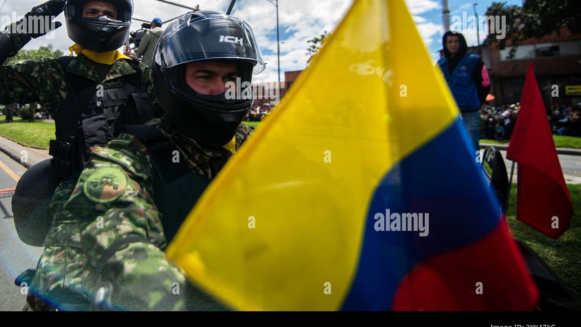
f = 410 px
Operator: closer one? the soldier wearing black helmet at (x=67, y=99) / the black motorcycle helmet at (x=202, y=47)
1: the soldier wearing black helmet 2: the black motorcycle helmet
Robot: 2
Operator: Which one is more in the foreground, the spot at pixel (x=176, y=120) or the yellow neck scarf at (x=98, y=55)?
1: the yellow neck scarf at (x=98, y=55) 2: the spot at pixel (x=176, y=120)
Robot: 2
Operator: I need to know if the spot at pixel (x=426, y=134) is closer than 360 millimetres to the camera.
1: No 2: Yes
Robot: 1
Operator: The black motorcycle helmet at (x=202, y=47) is how far from the soldier wearing black helmet at (x=67, y=99)?
1: 402 millimetres 2: 630 millimetres 3: 987 millimetres 4: 1548 millimetres
Robot: 2
